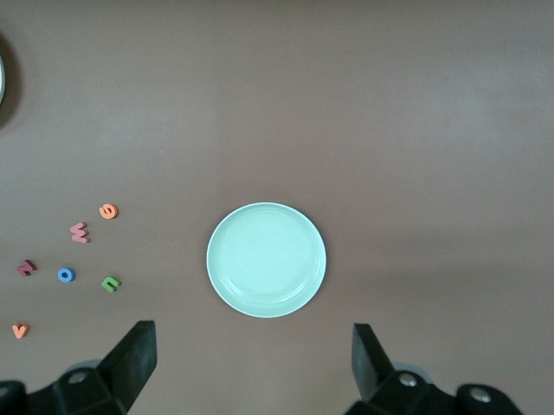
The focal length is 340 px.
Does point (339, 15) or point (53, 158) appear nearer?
point (339, 15)

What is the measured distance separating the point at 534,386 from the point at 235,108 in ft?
2.385

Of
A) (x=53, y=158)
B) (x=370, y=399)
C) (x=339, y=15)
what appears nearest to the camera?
(x=370, y=399)

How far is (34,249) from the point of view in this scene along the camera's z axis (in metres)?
0.583

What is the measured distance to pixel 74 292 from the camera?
1.947 ft

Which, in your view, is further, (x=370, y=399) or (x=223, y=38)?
(x=223, y=38)

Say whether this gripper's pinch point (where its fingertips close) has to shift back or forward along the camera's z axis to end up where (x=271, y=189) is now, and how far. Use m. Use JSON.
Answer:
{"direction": "forward", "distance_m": 0.401}

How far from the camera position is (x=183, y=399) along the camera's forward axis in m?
0.619

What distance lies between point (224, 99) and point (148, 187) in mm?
195

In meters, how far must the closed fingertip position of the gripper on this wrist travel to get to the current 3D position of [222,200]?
0.420

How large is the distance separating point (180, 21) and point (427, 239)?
0.543 meters

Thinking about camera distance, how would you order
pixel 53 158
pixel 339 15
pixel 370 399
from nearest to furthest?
1. pixel 370 399
2. pixel 339 15
3. pixel 53 158

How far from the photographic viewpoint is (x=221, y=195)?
22.33 inches

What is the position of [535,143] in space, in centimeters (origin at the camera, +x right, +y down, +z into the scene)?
(42.4, -10.8, 54.9)

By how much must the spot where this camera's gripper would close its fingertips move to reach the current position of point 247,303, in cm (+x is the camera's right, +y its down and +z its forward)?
(-4.5, 10.4, 41.8)

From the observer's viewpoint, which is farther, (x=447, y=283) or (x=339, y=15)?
(x=447, y=283)

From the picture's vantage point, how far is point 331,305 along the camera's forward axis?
59.0cm

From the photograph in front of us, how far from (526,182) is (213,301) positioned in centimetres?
57.3

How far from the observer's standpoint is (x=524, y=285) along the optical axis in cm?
58.1

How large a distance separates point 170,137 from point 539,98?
60.7 centimetres

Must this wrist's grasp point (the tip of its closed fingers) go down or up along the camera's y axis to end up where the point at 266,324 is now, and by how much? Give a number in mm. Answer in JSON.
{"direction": "down", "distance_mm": 147}

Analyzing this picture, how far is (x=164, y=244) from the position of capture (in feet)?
1.902

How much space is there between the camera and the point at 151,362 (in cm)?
14.3

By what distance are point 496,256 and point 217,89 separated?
552 mm

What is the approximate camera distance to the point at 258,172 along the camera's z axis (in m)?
0.561

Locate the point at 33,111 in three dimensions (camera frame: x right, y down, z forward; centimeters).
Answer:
(-40.9, -16.3, 55.2)

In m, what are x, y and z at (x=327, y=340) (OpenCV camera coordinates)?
(0.087, 0.236, 0.599)
